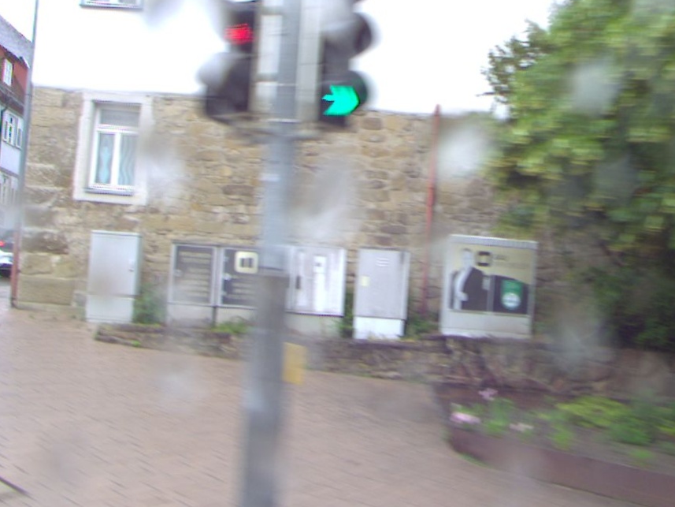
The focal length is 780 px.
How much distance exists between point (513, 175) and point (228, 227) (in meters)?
7.77

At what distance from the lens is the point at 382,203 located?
13.5 metres

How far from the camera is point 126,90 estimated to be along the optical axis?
44.9 feet

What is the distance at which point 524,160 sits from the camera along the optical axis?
618 cm

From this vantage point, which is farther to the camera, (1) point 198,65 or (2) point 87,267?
(2) point 87,267

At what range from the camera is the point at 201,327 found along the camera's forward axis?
12674 millimetres

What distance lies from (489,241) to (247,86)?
9.06 metres

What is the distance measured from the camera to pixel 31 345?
1010 cm

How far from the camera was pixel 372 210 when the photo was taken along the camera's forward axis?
13.5 meters

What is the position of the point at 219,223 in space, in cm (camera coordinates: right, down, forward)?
(-201, -49, 1350)

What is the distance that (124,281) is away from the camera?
12773 millimetres

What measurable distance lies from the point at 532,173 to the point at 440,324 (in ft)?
22.8

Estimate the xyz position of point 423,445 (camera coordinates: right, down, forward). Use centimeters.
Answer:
(78, 168, 694)

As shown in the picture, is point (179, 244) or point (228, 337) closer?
point (228, 337)

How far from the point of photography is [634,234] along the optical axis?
625cm

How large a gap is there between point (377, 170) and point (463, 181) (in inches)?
59.6

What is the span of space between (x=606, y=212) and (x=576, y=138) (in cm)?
88

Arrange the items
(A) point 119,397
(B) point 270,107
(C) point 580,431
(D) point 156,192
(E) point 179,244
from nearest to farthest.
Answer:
1. (B) point 270,107
2. (C) point 580,431
3. (A) point 119,397
4. (E) point 179,244
5. (D) point 156,192

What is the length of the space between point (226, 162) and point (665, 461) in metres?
9.44

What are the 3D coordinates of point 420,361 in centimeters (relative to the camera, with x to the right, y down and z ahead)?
(119, 150, 1104)

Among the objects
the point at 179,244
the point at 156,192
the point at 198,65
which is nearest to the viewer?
the point at 198,65

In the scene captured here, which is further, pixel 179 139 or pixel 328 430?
pixel 179 139

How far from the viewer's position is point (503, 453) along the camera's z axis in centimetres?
627
